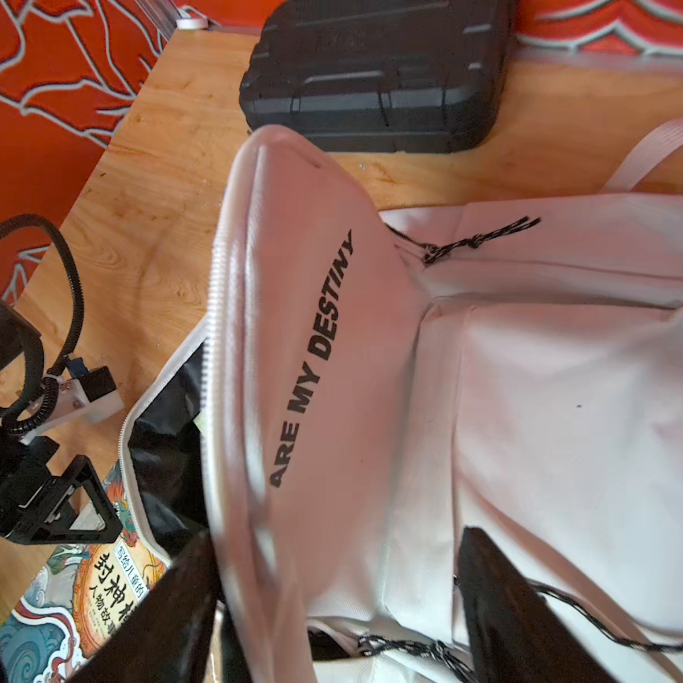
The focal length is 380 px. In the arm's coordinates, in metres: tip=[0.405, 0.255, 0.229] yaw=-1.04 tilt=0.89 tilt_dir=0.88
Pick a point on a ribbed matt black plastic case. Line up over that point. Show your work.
Ribbed matt black plastic case: at (373, 74)
Spot straight below the gripper: (440, 506)
Error right in the picture ≈ -0.020 m
Error up in the picture ≈ 0.316 m
Picture right, in the arm's axes = (cos(yaw), sin(yaw)) = (cos(-1.04), sin(-1.04)) = (0.506, -0.862)
Picture up, in the arm's axes = (-sin(yaw), cos(yaw)) = (0.862, 0.506)
Move = error right × picture right + error up × picture up = -0.020 × (0.506, -0.862) + 0.316 × (0.862, 0.506) = (0.262, 0.177) m
Goal = tip + move = (0.405, 0.255) + (0.262, 0.177) = (0.667, 0.432) m
Length of the move = √(0.262² + 0.177²) = 0.316 m
Lined up to begin with (within 0.02 m)? 0.316 ≥ 0.02, so no
